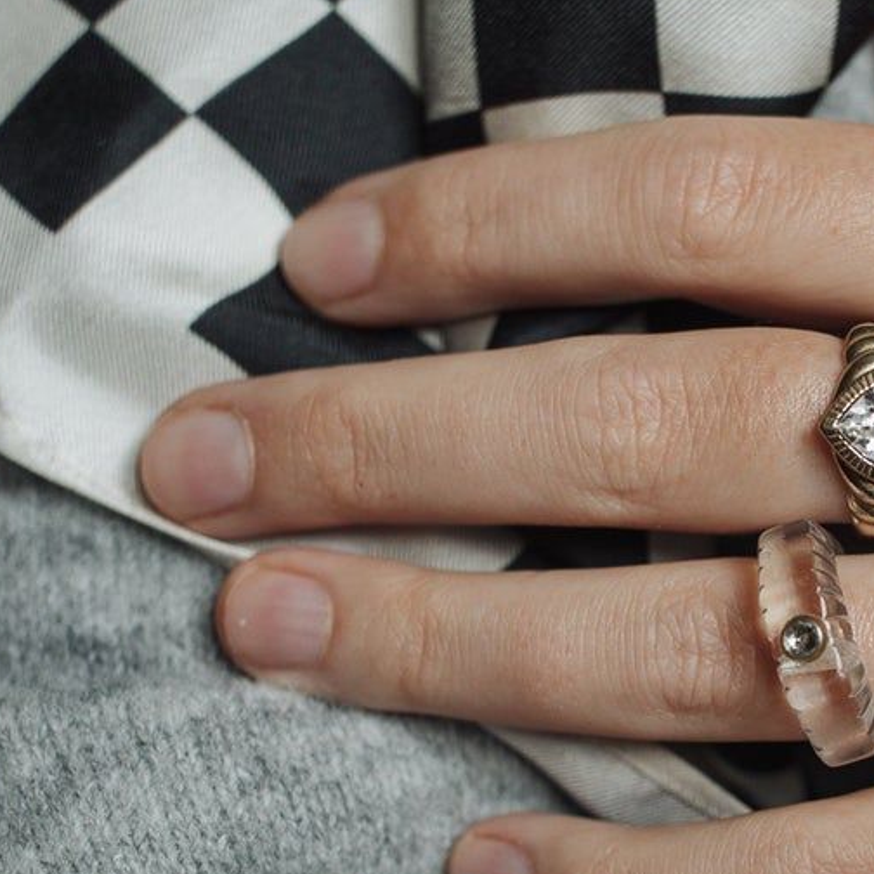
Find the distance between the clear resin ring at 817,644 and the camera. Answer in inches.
10.2 in
